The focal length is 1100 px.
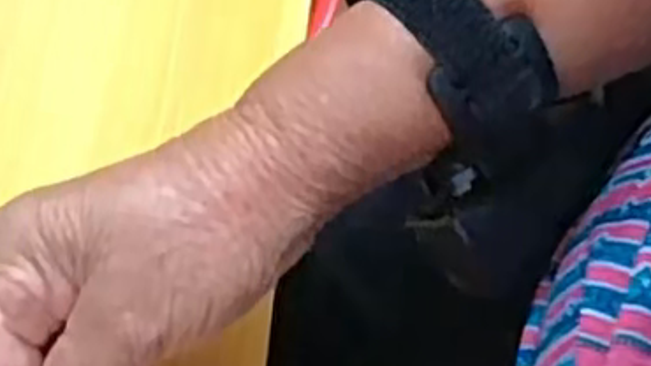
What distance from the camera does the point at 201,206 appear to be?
0.30m

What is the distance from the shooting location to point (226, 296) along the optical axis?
0.30 metres

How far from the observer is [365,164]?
1.020 ft

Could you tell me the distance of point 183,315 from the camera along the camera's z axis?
0.980ft

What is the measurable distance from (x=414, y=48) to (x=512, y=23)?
1.13 inches

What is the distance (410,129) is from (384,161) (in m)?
0.01

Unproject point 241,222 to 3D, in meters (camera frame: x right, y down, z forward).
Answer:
(-0.023, 0.011, 0.303)

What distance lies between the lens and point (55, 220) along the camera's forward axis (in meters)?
0.30

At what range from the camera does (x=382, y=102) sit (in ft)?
1.00

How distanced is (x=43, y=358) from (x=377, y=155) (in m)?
0.11

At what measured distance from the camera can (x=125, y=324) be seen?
11.70 inches

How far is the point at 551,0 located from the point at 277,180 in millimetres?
92

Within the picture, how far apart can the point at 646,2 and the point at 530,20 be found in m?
0.03

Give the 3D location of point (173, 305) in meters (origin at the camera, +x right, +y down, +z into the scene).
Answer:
(-0.041, 0.033, 0.296)

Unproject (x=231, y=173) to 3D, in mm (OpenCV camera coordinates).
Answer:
(-26, -3, 302)

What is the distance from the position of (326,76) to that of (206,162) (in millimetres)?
42

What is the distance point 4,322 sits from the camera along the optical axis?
11.85 inches

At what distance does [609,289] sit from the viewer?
1.008 ft
